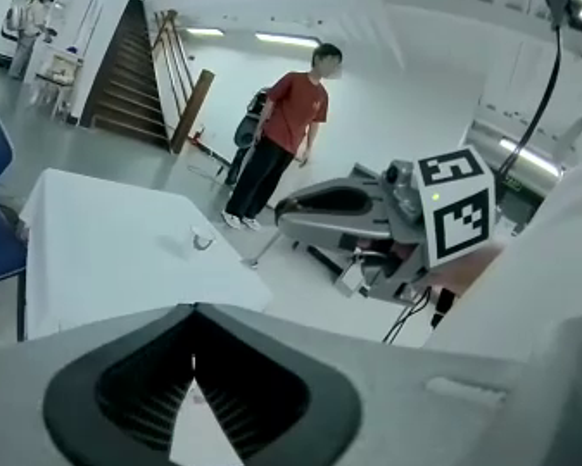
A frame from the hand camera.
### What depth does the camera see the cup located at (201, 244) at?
70.8 centimetres

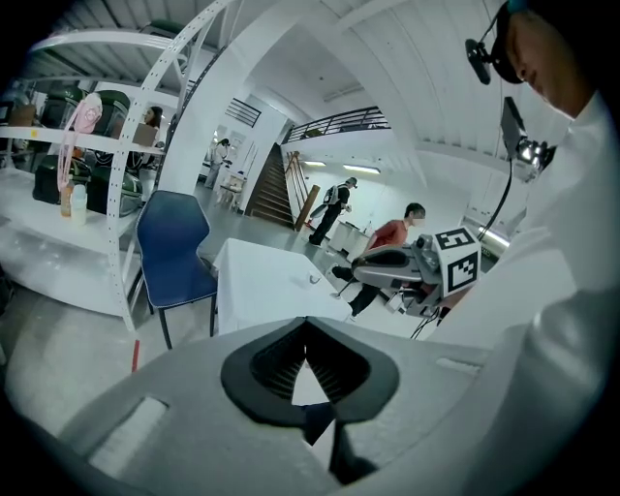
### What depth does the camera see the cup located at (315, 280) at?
74.9 centimetres

